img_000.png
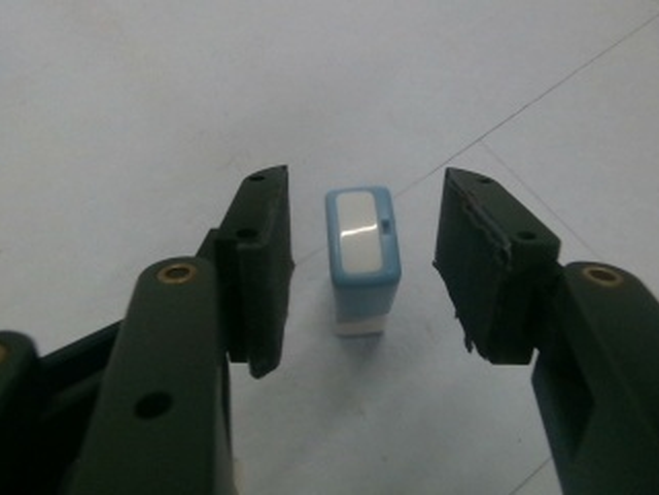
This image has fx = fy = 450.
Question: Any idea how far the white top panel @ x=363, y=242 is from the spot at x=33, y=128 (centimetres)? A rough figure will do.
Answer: As the crow flies, the white top panel @ x=363, y=242 to the spot at x=33, y=128 is 16 cm.

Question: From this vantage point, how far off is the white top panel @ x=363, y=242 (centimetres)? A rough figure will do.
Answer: The white top panel @ x=363, y=242 lies at roughly 9 cm from the camera.

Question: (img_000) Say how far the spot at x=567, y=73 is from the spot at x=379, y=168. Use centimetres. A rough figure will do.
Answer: The direct distance between the spot at x=567, y=73 and the spot at x=379, y=168 works out to 9 cm.

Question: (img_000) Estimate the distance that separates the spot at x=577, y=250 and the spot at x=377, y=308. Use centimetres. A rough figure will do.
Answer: The spot at x=577, y=250 and the spot at x=377, y=308 are 8 cm apart.

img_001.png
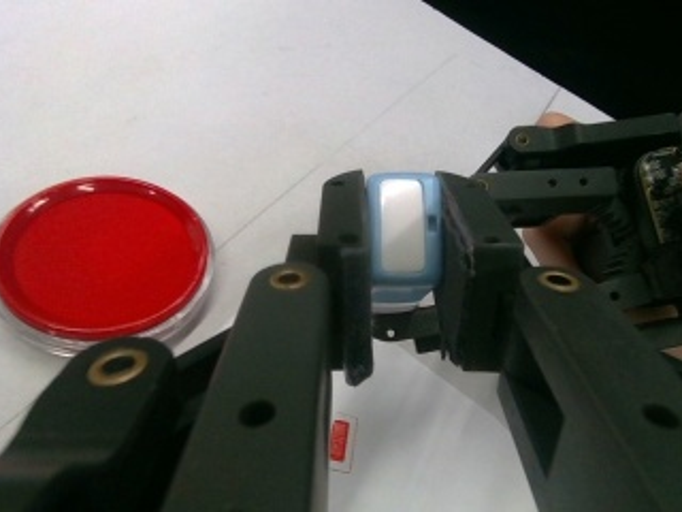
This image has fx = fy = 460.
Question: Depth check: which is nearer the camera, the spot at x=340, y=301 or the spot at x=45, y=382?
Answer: Depth-wise, of the spot at x=340, y=301 and the spot at x=45, y=382, the nearer is the spot at x=340, y=301.

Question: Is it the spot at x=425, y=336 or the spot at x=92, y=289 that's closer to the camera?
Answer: Looking at the spot at x=425, y=336 and the spot at x=92, y=289, what sits nearer the lens is the spot at x=425, y=336.

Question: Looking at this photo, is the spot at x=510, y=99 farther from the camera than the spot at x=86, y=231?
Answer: yes

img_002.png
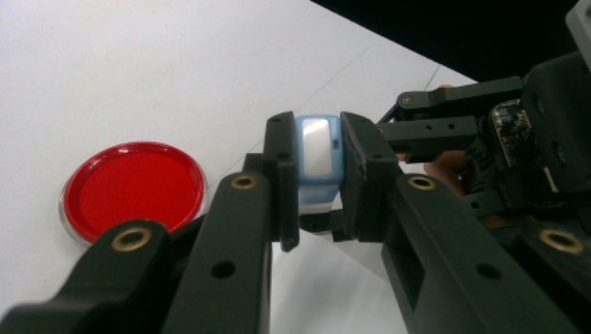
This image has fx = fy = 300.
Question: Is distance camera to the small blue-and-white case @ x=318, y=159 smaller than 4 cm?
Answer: no

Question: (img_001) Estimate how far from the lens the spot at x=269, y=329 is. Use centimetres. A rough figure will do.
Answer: In camera coordinates, the spot at x=269, y=329 has a depth of 7 cm.

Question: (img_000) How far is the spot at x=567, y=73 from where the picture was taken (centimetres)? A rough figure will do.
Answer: From the lens, the spot at x=567, y=73 is about 17 cm away.

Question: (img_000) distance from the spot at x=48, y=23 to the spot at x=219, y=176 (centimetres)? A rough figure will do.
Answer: The spot at x=48, y=23 and the spot at x=219, y=176 sit about 12 cm from each other.

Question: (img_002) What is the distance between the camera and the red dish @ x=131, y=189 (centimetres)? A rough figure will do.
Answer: The range from the camera to the red dish @ x=131, y=189 is 18 cm.

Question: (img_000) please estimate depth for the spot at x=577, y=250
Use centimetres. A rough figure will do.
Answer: The spot at x=577, y=250 sits 15 cm from the camera.

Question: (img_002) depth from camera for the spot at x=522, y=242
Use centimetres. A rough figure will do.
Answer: In camera coordinates, the spot at x=522, y=242 has a depth of 6 cm.

